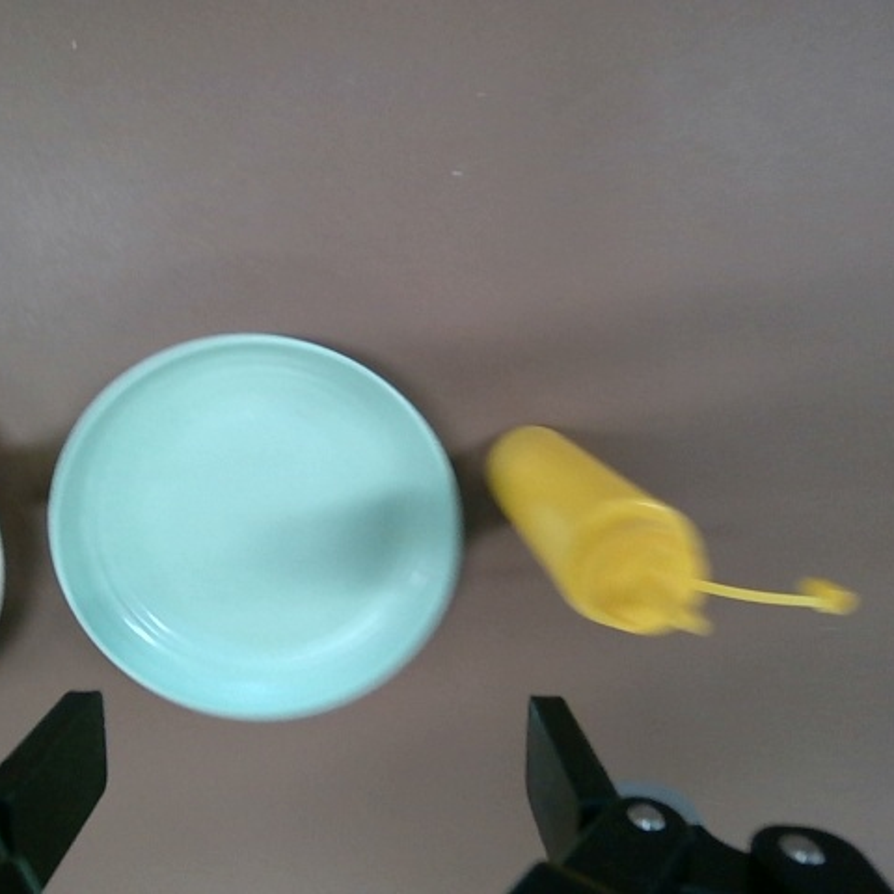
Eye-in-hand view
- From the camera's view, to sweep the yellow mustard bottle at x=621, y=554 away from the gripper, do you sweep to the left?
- no
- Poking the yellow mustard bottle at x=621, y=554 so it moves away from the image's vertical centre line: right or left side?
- left
